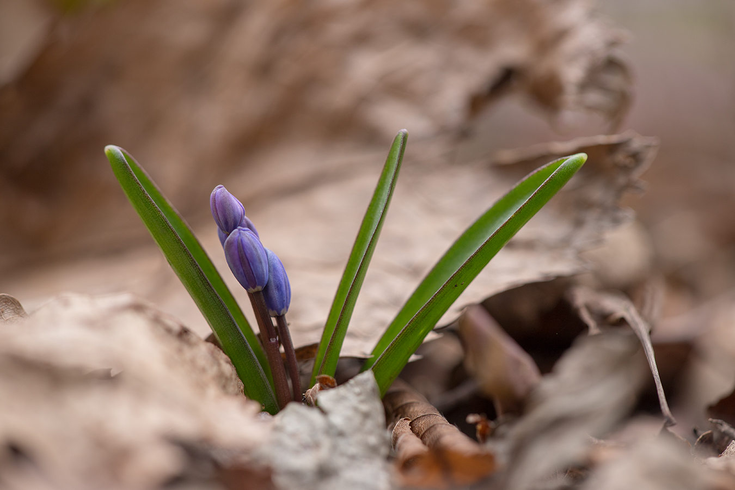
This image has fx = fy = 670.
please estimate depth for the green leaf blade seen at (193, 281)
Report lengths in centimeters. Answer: 10.8 cm
